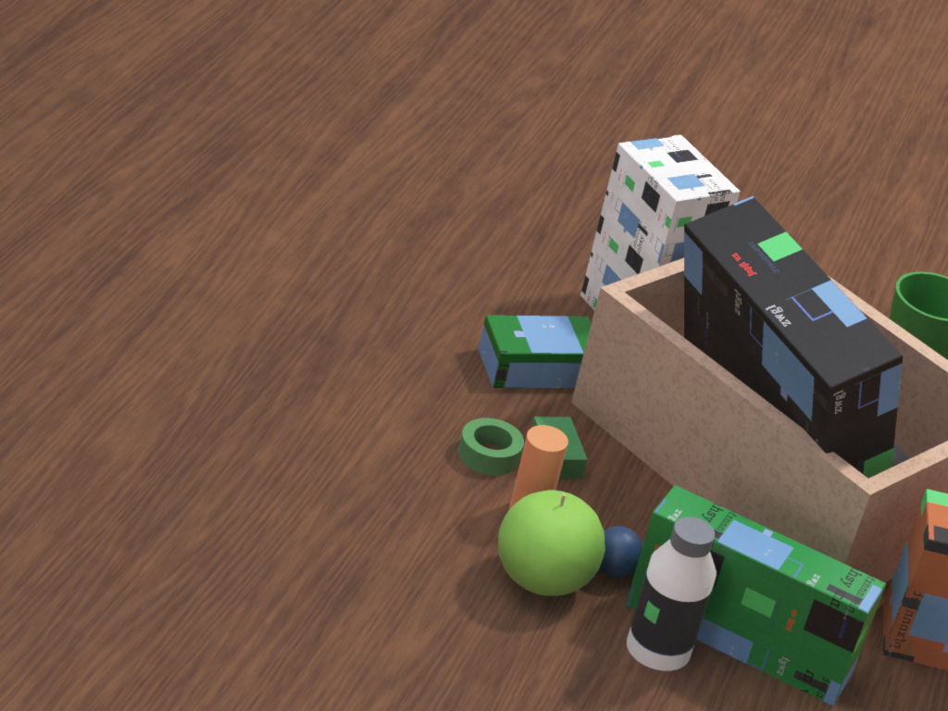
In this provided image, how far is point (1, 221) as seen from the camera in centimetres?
200.8

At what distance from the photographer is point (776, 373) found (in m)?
1.768

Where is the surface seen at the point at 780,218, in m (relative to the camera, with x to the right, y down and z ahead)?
(0.304, -0.135, 2.254)

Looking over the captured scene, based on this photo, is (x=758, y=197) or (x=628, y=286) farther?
(x=758, y=197)

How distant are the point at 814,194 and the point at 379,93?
1.486 ft

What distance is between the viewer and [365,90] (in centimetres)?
231.4

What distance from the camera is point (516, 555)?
1697 mm

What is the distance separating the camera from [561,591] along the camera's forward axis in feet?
5.595

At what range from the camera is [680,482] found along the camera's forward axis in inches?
73.39

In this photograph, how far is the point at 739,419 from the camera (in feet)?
5.879

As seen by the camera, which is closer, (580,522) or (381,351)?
(580,522)

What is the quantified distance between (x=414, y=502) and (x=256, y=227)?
393 millimetres

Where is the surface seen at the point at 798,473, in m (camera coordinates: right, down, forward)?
(0.251, 0.091, 1.759)

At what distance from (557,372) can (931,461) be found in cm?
34.4

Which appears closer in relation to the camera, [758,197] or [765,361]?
[765,361]

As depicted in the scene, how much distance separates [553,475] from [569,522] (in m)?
0.084

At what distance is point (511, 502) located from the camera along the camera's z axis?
1.801 meters
